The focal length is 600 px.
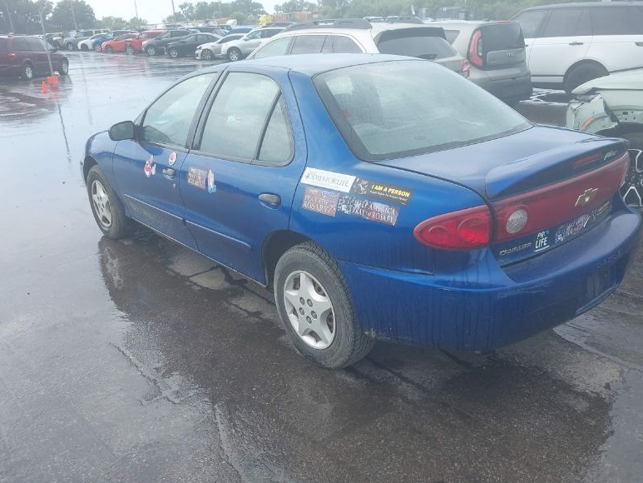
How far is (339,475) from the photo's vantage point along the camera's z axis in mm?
2564

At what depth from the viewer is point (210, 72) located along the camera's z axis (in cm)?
424

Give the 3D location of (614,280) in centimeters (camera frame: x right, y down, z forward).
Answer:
(154, 20, 314)

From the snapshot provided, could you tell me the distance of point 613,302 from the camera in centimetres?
400

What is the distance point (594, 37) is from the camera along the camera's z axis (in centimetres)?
1006

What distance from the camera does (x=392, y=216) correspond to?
2.69 metres

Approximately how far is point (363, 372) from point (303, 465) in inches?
31.1

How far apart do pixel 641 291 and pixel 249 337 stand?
2711 millimetres

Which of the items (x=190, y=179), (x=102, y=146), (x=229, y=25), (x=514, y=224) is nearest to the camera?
(x=514, y=224)

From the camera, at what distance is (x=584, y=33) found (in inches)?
403

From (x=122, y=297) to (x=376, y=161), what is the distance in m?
2.45

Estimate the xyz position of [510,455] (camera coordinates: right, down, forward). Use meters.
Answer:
(0.83, 0.94, 2.64)

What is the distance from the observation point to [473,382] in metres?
3.17

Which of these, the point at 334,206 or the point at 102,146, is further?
the point at 102,146

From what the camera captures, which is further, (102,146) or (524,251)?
(102,146)

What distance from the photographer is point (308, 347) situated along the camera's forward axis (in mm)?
3378

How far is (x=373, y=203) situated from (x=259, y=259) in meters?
1.06

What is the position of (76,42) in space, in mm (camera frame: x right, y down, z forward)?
(-22377, -18226, 54137)

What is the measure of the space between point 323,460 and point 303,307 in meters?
0.91

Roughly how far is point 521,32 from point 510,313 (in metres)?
8.35

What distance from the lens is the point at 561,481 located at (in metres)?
2.48

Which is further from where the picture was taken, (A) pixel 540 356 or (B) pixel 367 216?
(A) pixel 540 356

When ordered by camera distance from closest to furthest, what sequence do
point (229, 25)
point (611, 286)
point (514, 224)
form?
1. point (514, 224)
2. point (611, 286)
3. point (229, 25)
